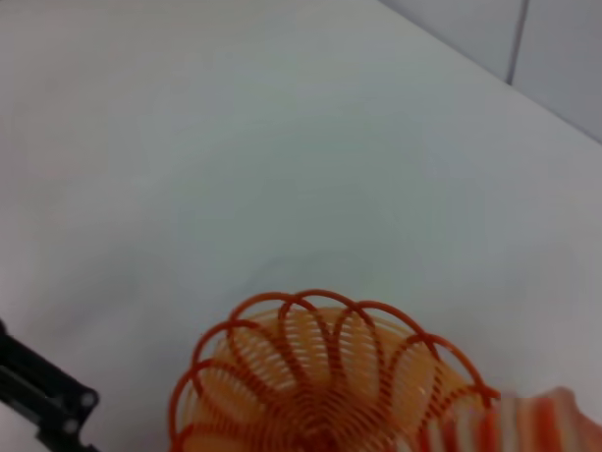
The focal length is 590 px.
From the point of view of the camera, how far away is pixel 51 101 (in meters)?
0.462

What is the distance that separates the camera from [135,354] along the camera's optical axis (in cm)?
32.3

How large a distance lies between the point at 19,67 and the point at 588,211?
44.1cm

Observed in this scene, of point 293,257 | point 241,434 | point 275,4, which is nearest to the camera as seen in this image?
point 241,434

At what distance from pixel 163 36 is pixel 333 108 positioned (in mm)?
172

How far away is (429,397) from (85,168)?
27.6cm

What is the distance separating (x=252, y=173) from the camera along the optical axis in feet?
1.288

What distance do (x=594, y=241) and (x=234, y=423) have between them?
0.219m

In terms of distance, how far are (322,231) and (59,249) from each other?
6.46 inches

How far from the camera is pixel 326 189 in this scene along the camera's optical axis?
0.378 meters

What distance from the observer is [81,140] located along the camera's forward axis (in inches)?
16.96

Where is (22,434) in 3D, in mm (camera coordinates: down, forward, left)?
(105, 303, 140)

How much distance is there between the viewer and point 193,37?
0.491 meters

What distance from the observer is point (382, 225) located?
0.355m

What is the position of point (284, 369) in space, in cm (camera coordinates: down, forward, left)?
(7.0, 28.9, 0.8)

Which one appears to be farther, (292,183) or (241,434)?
(292,183)

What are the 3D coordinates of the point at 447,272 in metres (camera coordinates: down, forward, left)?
(0.026, 0.331, -0.081)

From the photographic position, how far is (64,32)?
0.516 metres

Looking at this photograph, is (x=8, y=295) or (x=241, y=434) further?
(x=8, y=295)

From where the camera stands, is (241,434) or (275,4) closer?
(241,434)

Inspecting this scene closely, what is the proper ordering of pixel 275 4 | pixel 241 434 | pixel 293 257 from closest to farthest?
pixel 241 434
pixel 293 257
pixel 275 4

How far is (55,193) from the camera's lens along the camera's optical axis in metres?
0.402

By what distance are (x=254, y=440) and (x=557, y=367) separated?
151 millimetres
